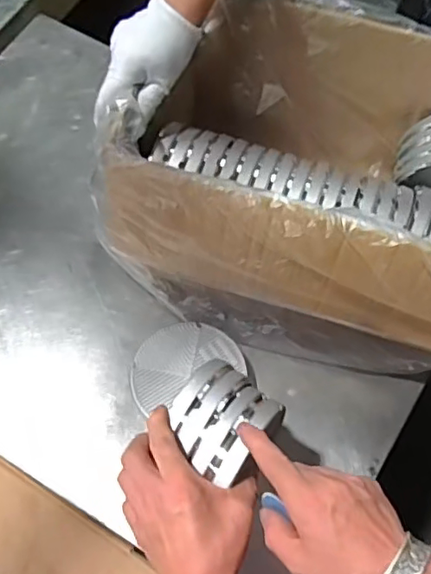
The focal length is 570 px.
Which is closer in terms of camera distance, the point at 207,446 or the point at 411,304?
the point at 207,446

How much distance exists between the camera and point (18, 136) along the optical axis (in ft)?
2.730

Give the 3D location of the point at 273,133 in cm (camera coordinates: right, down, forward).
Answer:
(7.2, -18.6, 74.7)

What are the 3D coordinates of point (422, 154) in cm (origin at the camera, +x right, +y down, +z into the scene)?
(25.1, -15.6, 72.8)

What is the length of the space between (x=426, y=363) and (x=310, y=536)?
1.144 ft

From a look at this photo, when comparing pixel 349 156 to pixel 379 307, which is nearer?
pixel 379 307

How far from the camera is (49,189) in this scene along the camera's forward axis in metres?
0.809

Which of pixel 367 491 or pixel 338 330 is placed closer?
pixel 367 491

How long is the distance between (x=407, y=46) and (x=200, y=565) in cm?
58.1

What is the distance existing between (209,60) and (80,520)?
1.863 feet

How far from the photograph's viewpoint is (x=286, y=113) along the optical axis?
2.410 ft

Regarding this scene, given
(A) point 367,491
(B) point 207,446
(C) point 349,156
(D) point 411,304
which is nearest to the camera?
(A) point 367,491

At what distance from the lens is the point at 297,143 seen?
0.763 m

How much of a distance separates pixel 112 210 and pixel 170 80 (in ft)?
0.481

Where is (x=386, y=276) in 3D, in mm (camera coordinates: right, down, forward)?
(170, -8, 576)

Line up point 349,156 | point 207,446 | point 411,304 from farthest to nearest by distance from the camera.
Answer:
point 349,156, point 411,304, point 207,446

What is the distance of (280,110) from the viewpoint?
73.0 cm

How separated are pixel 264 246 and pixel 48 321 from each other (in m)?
0.310

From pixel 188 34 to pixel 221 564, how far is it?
51.1 cm

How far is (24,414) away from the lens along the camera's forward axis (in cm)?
67.7

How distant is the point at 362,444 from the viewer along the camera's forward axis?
66.6cm

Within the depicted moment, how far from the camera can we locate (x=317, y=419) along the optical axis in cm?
67.9

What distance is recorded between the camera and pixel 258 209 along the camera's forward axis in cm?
57.2
